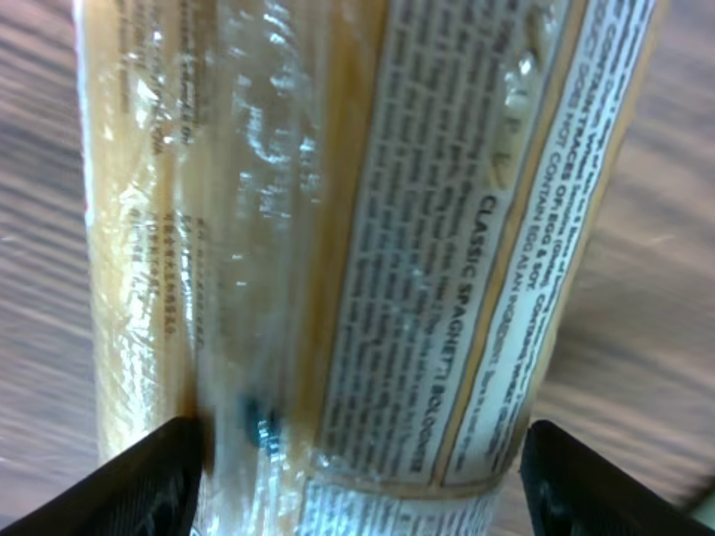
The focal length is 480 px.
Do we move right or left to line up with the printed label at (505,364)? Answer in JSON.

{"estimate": "right"}

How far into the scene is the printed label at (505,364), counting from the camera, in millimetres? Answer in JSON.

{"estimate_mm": 80}

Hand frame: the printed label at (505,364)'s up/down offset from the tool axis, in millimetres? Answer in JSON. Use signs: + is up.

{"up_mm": 23}

